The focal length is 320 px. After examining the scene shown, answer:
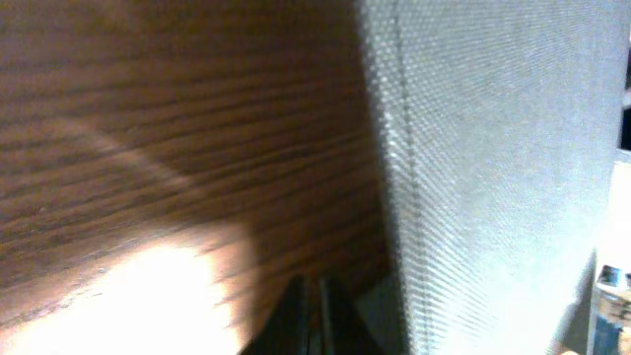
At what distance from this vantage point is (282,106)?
0.432ft

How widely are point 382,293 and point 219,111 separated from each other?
0.460 ft

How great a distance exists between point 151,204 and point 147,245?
13 mm

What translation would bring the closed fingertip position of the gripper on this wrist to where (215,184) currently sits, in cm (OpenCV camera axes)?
(-3.6, -3.1, 2.2)

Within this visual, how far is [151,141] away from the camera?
10.1 cm

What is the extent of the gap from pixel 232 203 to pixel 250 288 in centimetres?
3.7

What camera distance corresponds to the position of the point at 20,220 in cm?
8.3

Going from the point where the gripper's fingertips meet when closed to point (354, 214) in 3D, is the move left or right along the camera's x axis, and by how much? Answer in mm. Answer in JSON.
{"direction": "right", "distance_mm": 20}

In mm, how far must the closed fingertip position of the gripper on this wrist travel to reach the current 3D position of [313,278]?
60

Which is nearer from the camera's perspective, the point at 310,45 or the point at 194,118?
the point at 194,118

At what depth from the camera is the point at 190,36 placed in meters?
0.10

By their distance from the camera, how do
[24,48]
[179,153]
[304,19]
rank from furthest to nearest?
[304,19]
[179,153]
[24,48]

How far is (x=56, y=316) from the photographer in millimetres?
90

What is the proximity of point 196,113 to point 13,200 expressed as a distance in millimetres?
54

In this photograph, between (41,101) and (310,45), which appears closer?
(41,101)

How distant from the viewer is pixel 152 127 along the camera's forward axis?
101 mm

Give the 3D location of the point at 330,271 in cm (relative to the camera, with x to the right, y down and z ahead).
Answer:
(0.6, 4.7, 16.2)

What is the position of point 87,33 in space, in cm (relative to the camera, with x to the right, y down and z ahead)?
(-6.4, -4.0, 8.8)

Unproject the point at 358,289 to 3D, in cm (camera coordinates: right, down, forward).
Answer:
(2.2, 6.2, 17.8)

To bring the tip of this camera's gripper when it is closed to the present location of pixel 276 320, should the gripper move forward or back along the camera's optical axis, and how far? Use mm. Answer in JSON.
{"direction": "back", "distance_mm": 31}

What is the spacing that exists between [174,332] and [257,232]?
46mm

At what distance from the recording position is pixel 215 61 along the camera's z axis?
112 millimetres

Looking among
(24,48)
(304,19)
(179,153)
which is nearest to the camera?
(24,48)

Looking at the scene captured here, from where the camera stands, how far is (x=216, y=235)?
0.391 ft

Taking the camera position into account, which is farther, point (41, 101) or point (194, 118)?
point (194, 118)

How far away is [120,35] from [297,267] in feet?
0.36

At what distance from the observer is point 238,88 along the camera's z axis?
0.388 feet
